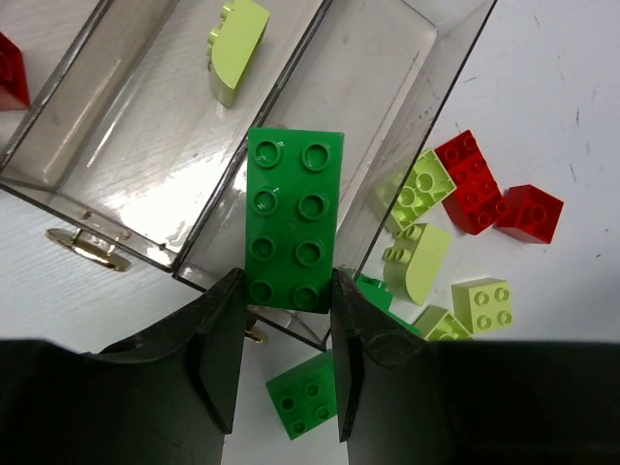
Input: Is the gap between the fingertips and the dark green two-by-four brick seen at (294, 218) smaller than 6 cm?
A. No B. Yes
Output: B
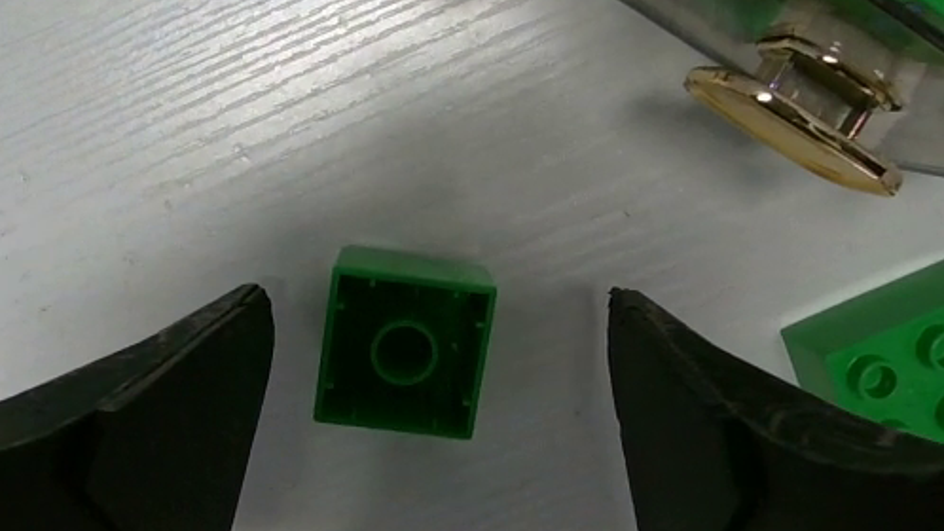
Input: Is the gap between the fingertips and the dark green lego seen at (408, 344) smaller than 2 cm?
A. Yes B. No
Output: A
